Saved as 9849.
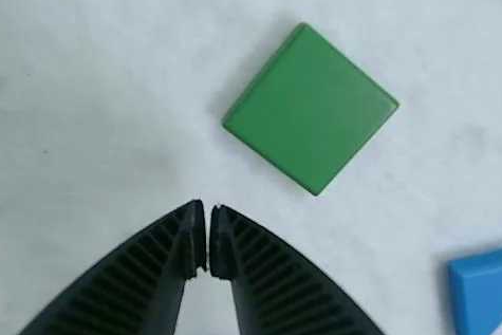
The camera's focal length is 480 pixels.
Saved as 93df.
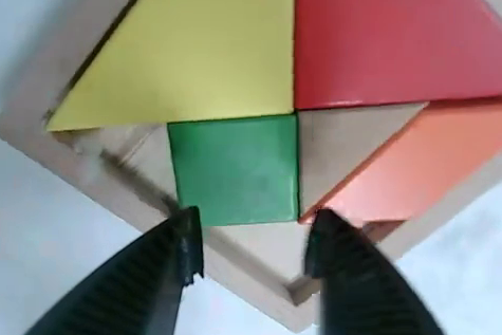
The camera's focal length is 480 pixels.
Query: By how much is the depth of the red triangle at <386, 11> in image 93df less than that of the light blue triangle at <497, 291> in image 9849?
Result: 2.1 centimetres
